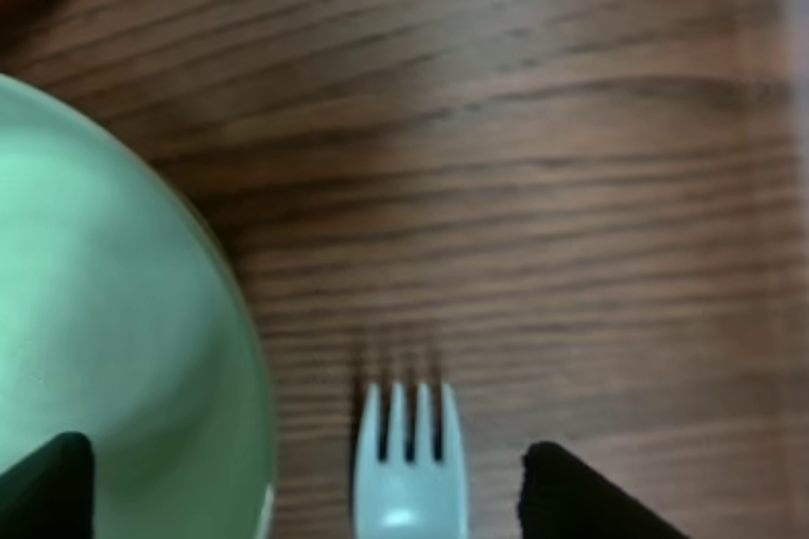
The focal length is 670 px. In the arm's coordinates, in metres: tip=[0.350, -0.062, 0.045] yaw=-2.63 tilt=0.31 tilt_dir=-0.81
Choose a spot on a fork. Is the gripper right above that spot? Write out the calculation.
Fork: at (411, 495)
Where the gripper would land: (329, 345)
Error right in the image ≈ 0.019 m
Error up in the image ≈ -0.032 m
Image right, in the arm's axes = (cos(yaw), sin(yaw)) = (cos(-2.63), sin(-2.63)) = (-0.872, -0.490)
Image up, in the arm's axes = (-sin(yaw), cos(yaw)) = (0.490, -0.872)
Move = error right × image right + error up × image up = 0.019 × (-0.872, -0.490) + (-0.032) × (0.490, -0.872) = (-0.032, 0.019) m
Goal = tip + move = (0.350, -0.062) + (-0.032, 0.019) = (0.318, -0.043) m
Length of the move = √((-0.032)² + 0.019²) = 0.037 m
Lined up (within 0.02 m)? 0.037 ≥ 0.02, so no
